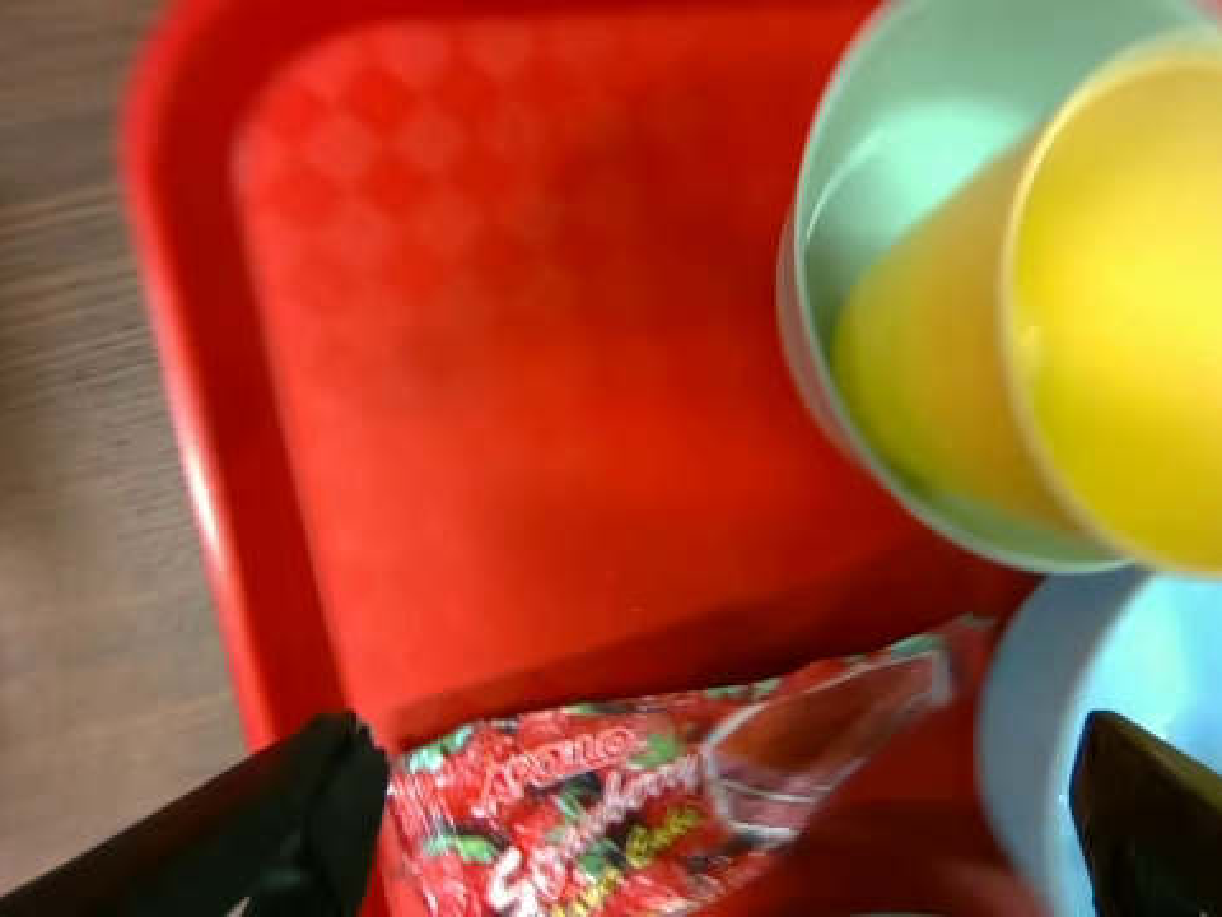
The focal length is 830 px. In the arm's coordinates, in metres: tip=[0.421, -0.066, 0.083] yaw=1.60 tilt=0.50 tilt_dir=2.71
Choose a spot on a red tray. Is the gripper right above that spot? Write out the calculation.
Red tray: pixel (538, 510)
Where the gripper would land: (629, 605)
Gap right in the image: about -0.019 m
Gap up in the image: about 0.022 m
Image right, in the arm's axes = (cos(yaw), sin(yaw)) = (cos(1.60), sin(1.60)) = (-0.029, 1.000)
Image up, in the arm's axes = (-sin(yaw), cos(yaw)) = (-1.000, -0.029)
Move = gap right * image right + gap up * image up = -0.019 * (-0.029, 1.000) + 0.022 * (-1.000, -0.029) = (-0.021, -0.020) m
Target = tip + move = (0.421, -0.066) + (-0.021, -0.020) = (0.400, -0.086) m
Length of the move = sqrt((-0.021)^2 + (-0.020)^2) = 0.029 m
Lined up (within 0.02 m)? 0.029 >= 0.02, so no
